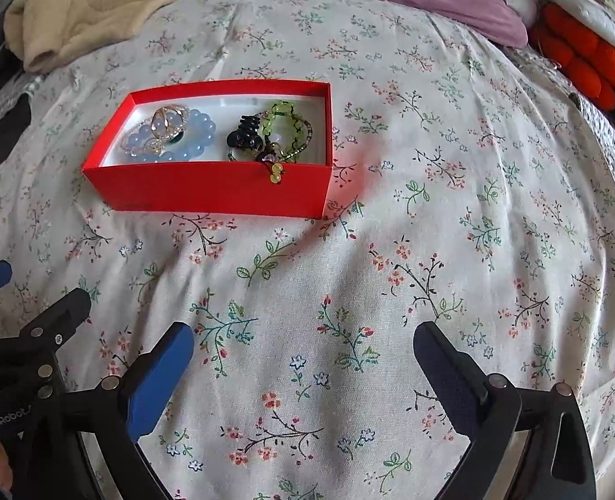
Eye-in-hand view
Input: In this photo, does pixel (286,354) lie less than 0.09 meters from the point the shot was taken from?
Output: No.
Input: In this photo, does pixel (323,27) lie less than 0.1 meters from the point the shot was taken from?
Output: No.
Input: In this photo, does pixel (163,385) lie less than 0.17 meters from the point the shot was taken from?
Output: Yes.
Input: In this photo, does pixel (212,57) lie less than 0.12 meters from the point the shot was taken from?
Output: No.
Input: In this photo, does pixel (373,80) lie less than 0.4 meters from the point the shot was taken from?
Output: Yes.
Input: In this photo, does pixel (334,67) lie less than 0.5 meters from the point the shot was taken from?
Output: Yes.
